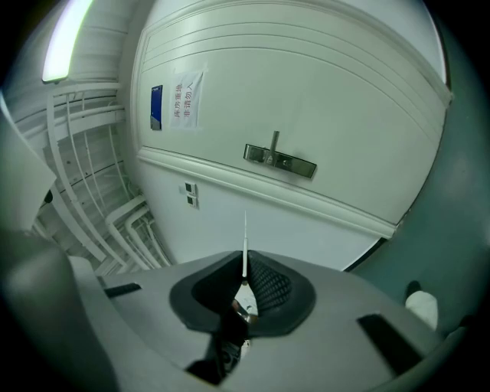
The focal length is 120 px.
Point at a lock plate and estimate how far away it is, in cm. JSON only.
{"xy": [279, 160], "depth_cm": 47.9}
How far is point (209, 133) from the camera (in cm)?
51.7
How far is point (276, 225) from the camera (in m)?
0.666
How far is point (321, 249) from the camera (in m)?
0.651
